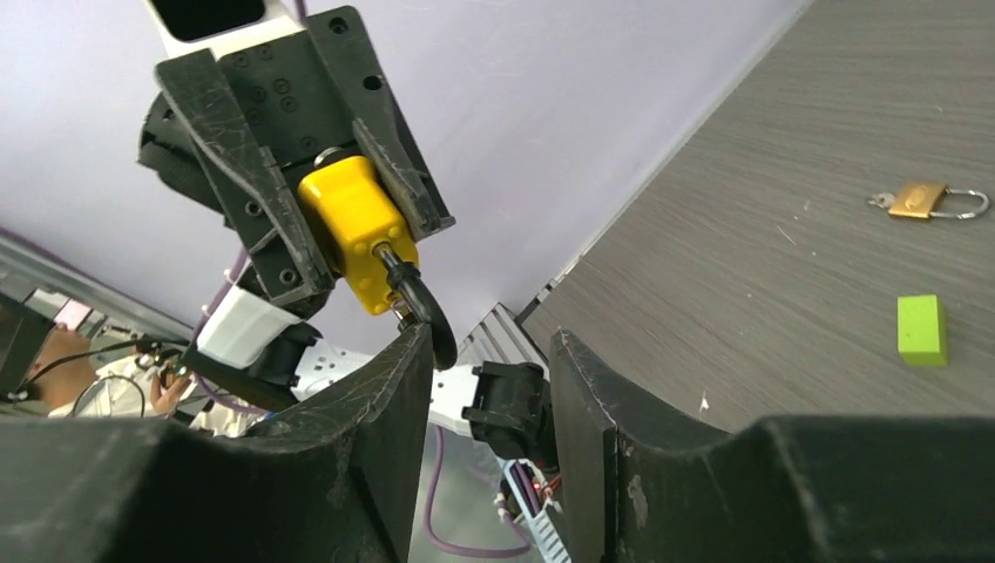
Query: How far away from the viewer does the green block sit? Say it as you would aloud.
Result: Thirty-nine centimetres.
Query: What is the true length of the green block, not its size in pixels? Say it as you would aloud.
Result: Six centimetres.
